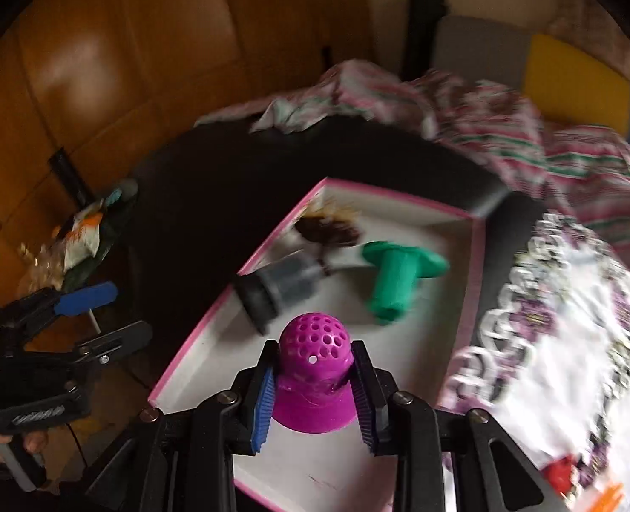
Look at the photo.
Of pixel (388, 205) and pixel (361, 287), the one in front from the camera's view is pixel (361, 287).
The scene depth at pixel (104, 299) is 16.4 centimeters.
The estimated depth of pixel (371, 223) from the camera is 29.2 centimeters.
Pixel (165, 300) sits 27.1 centimeters from the camera.
The vector from pixel (388, 205) to pixel (104, 299) has a length of 30.0 centimeters.
From the look of it, pixel (375, 262) is 22.5 centimeters from the camera.
Pixel (127, 369) appears at a camera distance of 21.4 centimeters.
